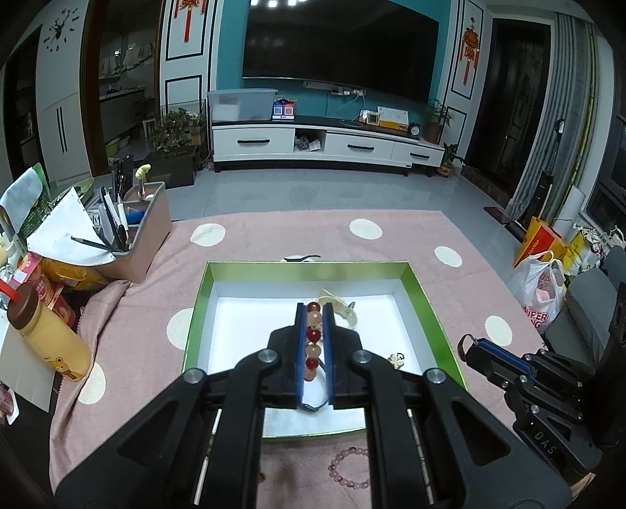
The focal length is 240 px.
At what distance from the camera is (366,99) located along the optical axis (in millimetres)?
1789

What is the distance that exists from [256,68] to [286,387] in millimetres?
2008

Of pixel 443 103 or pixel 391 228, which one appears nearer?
pixel 391 228

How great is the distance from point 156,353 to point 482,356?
0.348 m

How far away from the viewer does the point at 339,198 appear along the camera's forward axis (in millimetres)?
1545

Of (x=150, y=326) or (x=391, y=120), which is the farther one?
(x=391, y=120)

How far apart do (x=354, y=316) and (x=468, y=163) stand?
2992mm

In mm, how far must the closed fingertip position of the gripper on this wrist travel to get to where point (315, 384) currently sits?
171

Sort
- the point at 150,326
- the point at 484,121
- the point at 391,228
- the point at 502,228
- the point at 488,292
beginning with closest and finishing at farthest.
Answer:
the point at 150,326
the point at 488,292
the point at 391,228
the point at 502,228
the point at 484,121

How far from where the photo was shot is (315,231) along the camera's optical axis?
18.76 inches

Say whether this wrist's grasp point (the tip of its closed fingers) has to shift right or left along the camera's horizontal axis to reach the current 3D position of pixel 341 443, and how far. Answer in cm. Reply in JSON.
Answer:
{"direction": "right", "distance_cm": 3.1}

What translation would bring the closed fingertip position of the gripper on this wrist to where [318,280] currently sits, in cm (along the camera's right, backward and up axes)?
(0.7, -19.4, -1.0)

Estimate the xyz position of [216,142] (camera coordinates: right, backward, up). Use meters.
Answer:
(-0.694, -1.506, 0.754)

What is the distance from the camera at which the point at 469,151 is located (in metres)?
2.264

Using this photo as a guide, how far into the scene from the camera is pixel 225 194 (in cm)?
143.7

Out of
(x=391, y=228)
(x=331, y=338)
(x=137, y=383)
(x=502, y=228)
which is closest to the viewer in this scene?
(x=331, y=338)

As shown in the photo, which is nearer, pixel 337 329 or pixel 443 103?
pixel 337 329

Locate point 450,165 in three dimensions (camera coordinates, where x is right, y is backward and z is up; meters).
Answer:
(1.490, -2.199, 0.903)

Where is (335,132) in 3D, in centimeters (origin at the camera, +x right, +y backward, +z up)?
(16.8, -166.3, 86.7)

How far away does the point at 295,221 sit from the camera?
491mm

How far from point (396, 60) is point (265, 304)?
7.304 ft

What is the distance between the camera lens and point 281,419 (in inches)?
8.25

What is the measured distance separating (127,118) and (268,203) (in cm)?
280.4

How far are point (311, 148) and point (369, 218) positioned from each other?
1.426 meters

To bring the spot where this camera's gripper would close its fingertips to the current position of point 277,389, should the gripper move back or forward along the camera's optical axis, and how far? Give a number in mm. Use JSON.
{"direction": "back", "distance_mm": 62}

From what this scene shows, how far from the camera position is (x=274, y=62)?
56.07 inches

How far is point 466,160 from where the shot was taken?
2351mm
